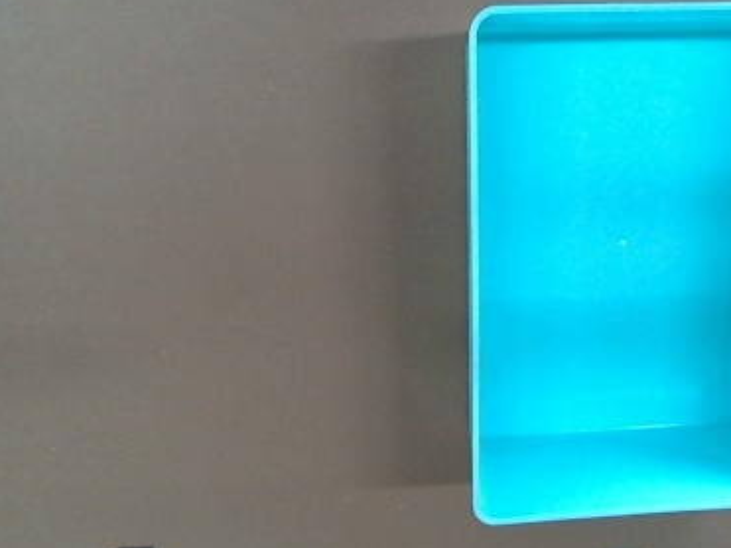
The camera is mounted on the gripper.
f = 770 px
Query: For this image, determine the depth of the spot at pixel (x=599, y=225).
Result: 21.3 inches.
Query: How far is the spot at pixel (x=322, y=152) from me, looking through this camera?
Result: 20.9 inches.
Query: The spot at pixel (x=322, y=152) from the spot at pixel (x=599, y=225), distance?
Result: 8.1 inches.
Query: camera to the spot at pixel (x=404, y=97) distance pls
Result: 20.4 inches.
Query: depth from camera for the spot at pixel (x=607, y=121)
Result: 20.5 inches.
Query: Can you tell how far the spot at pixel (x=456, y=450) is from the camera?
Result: 23.1 inches.
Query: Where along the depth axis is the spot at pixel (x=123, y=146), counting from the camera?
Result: 20.9 inches.
